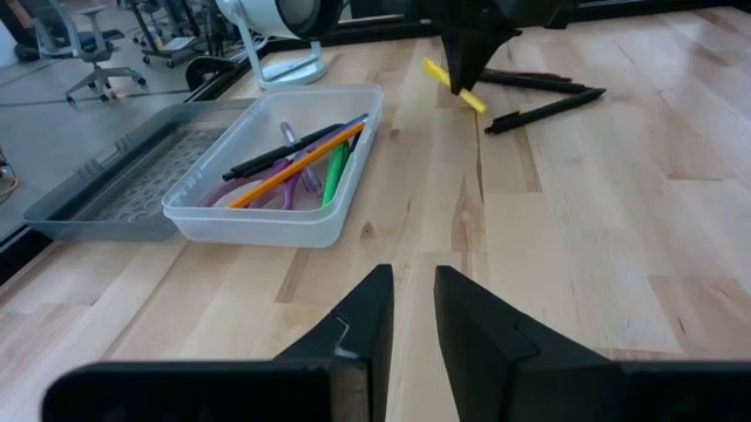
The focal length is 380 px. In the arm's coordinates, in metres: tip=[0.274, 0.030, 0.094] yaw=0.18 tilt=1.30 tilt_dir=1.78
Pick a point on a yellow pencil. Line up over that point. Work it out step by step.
Yellow pencil: at (472, 102)
Going straight down, the gripper lands: below the image
Error right in the image ≈ 0.080 m
Error up in the image ≈ 0.314 m
Image right, in the arm's axes = (cos(yaw), sin(yaw)) = (cos(0.18), sin(0.18)) = (0.984, 0.179)
Image up, in the arm's axes = (-sin(yaw), cos(yaw)) = (-0.179, 0.984)
Move = error right × image right + error up × image up = 0.080 × (0.984, 0.179) + 0.314 × (-0.179, 0.984) = (0.023, 0.323) m
New position = tip + move = (0.274, 0.030) + (0.023, 0.323) = (0.297, 0.353) m
Distance to move = √(0.023² + 0.323²) = 0.324 m
Lined up before moving (within 0.02 m)? 0.324 ≥ 0.02, so no
